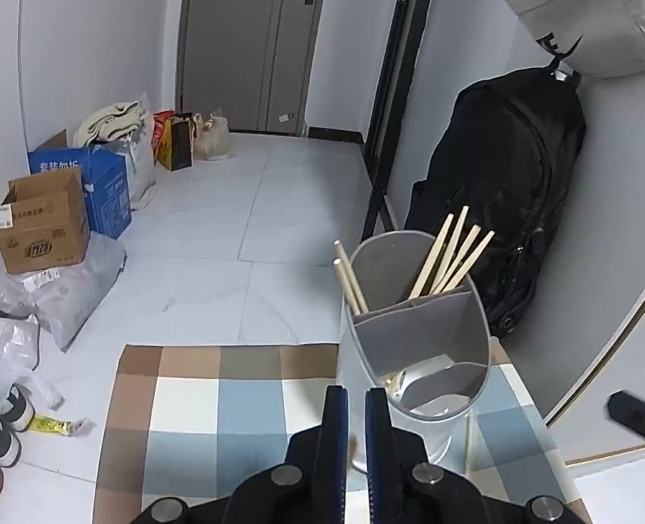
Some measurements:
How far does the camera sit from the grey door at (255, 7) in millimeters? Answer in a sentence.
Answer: From the viewpoint of this photo, the grey door at (255, 7) is 1977 millimetres away.
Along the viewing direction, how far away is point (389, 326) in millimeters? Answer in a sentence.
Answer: Point (389, 326) has a depth from the camera of 260 millimetres.
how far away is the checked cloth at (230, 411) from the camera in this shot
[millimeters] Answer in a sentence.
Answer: The estimated depth of the checked cloth at (230, 411) from the camera is 331 millimetres.
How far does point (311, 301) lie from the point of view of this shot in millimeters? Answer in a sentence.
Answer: The scene depth at point (311, 301) is 1133 millimetres.
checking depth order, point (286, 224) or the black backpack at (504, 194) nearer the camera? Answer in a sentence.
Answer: The nearer to the camera, of point (286, 224) and the black backpack at (504, 194), is the black backpack at (504, 194).
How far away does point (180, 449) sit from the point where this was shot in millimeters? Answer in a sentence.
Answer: Judging by eye, point (180, 449) is 289 millimetres from the camera.
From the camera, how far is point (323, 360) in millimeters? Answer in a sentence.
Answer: The distance between the camera and point (323, 360) comes out to 398 millimetres.
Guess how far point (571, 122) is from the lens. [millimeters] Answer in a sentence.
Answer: Point (571, 122) is at a depth of 397 millimetres.
